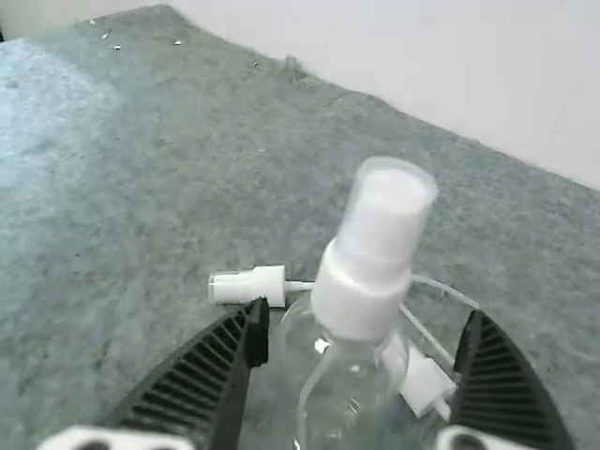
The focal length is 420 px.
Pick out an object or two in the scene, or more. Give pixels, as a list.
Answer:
- upright clear bottle (352, 374)

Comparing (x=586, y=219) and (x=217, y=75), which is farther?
(x=217, y=75)

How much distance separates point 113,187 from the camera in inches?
11.62

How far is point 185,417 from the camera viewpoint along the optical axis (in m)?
0.089

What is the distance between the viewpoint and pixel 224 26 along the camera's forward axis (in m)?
0.450

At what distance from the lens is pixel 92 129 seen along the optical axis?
1.114 ft

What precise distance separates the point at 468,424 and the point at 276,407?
135 millimetres

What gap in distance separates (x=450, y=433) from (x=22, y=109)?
15.89 inches

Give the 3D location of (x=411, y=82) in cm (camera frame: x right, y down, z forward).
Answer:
(9.7, -11.8, 35.6)

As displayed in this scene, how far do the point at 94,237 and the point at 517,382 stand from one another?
248mm

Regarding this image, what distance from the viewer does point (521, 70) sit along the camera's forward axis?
0.297 m

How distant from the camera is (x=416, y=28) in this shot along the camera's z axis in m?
0.327

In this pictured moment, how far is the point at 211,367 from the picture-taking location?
102 mm

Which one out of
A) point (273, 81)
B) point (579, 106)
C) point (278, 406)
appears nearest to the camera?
point (278, 406)

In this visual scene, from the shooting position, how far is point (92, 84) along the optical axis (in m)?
0.385

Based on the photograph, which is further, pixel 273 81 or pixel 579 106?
pixel 273 81

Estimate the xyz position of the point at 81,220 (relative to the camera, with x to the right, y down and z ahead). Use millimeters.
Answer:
(-138, -2, 273)
